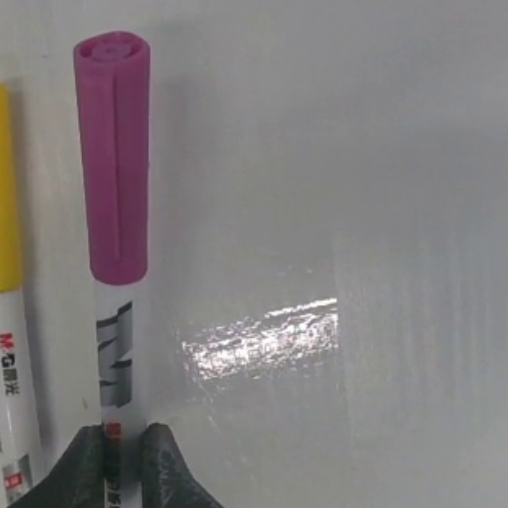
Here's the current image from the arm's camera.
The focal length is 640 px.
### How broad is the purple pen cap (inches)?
0.4

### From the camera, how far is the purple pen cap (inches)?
3.9

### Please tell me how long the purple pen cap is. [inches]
1.7

